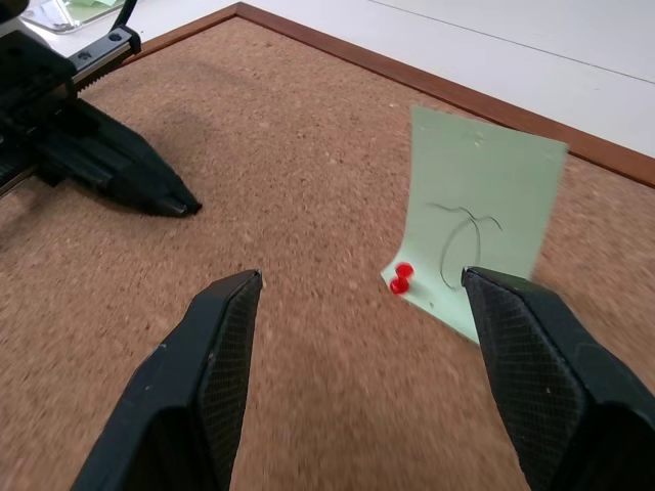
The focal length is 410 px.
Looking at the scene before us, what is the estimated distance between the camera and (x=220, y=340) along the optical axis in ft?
0.233

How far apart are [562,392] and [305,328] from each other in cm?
9.7

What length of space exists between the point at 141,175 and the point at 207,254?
54 mm

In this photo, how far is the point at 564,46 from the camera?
0.287 metres

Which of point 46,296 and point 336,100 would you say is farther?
point 336,100

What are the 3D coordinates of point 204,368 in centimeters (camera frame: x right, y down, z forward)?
(-1.9, 2.0, 6.5)

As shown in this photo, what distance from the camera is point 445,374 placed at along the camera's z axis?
0.438ft

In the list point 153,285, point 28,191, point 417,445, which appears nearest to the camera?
point 417,445

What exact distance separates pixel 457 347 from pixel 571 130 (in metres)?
0.144

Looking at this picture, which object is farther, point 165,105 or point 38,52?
point 165,105

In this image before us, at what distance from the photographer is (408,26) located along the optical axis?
0.329 m

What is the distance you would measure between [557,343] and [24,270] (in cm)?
20.6

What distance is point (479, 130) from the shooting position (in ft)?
0.424

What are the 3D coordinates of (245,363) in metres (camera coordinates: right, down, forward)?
(-0.017, 0.026, 0.089)

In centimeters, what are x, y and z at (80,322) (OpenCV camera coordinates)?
(-9.5, 3.1, 15.8)

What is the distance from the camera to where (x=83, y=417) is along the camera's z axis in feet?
0.440

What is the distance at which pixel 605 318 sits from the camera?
0.464 feet

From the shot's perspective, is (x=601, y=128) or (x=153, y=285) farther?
(x=601, y=128)

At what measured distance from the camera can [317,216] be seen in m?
0.184

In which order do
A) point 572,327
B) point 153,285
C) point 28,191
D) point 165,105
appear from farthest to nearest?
1. point 165,105
2. point 28,191
3. point 153,285
4. point 572,327

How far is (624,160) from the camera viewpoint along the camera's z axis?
189 millimetres

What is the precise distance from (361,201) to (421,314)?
6.4cm

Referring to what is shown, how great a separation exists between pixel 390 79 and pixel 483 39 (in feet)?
0.356
